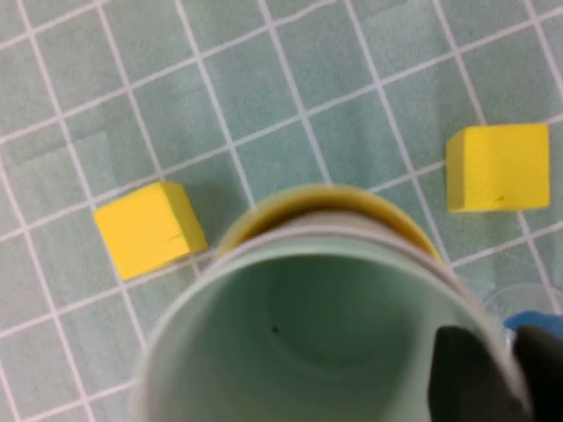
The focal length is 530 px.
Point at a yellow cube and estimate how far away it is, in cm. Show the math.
Pixel: (149, 229)
Edges: (108, 247), (192, 210)
Size in the image = √((192 − 108)² + (247 − 210)²) = 92 px
Real size ≈ 4.8 cm
Distance from the camera = focal length × real size / size in the image = 530 × 4.8 / 92 = 27.7 cm
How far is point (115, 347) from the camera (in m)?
0.295
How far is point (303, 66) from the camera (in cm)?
29.2
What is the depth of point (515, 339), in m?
0.112
